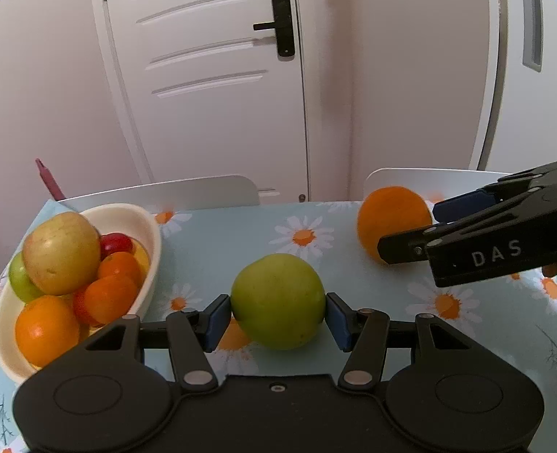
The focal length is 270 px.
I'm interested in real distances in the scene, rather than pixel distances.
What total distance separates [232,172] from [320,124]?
0.45m

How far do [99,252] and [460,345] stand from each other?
237mm

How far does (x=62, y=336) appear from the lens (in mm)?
127

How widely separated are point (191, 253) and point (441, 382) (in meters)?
0.21

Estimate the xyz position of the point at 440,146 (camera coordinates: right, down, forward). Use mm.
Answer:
(271, -136, 382)

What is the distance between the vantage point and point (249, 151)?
1.16 m

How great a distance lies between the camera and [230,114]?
1.05 meters

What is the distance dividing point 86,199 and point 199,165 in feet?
3.22

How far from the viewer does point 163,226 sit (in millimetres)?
259

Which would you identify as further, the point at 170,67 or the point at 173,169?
the point at 173,169

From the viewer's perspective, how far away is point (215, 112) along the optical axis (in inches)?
40.87

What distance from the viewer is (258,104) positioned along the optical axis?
101.8cm

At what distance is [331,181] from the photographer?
125.7cm

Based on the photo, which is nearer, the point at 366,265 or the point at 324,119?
the point at 366,265

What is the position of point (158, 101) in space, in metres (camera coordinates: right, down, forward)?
(-0.510, -0.542, 0.993)

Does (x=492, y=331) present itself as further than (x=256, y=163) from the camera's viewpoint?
No

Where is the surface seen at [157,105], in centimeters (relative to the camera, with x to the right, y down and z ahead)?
(-51.9, -52.8, 100.5)

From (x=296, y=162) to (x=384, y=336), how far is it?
1157mm

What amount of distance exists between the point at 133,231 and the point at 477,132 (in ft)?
1.39

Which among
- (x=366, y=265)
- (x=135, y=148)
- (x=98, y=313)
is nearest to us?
(x=98, y=313)

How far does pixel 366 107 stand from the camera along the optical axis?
0.81 meters

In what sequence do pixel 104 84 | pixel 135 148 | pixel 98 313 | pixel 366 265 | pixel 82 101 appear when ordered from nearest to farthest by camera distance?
pixel 98 313 → pixel 366 265 → pixel 82 101 → pixel 104 84 → pixel 135 148

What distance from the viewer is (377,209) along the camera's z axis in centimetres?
18.7
